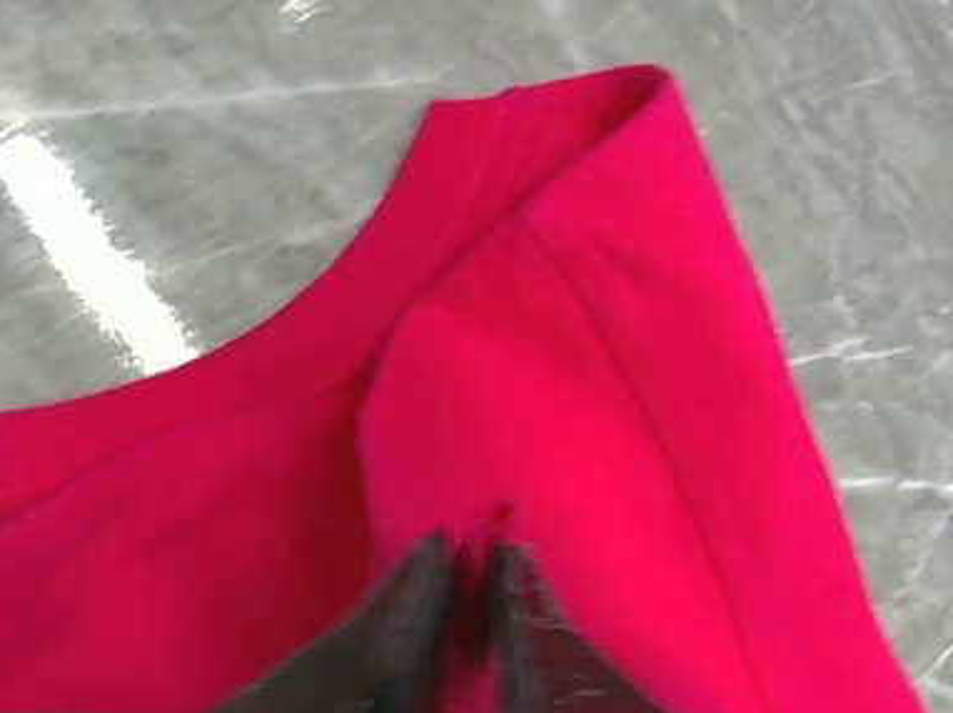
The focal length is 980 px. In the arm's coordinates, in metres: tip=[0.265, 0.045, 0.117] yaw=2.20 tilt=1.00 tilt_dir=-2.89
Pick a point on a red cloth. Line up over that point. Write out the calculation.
Red cloth: at (540, 340)
Where the gripper would land: (291, 524)
Gap right in the image ≈ 0.063 m
Gap up in the image ≈ 0.048 m
Image right, in the arm's axes = (cos(yaw), sin(yaw)) = (cos(2.20), sin(2.20)) = (-0.589, 0.808)
Image up, in the arm's axes = (-sin(yaw), cos(yaw)) = (-0.808, -0.589)
Move = gap right × image right + gap up × image up = 0.063 × (-0.589, 0.808) + 0.048 × (-0.808, -0.589) = (-0.076, 0.023) m
Target = tip + move = (0.265, 0.045) + (-0.076, 0.023) = (0.189, 0.068) m
Distance to move = √((-0.076)² + 0.023²) = 0.079 m
Lined up before moving (within 0.02 m)? 0.079 ≥ 0.02, so no
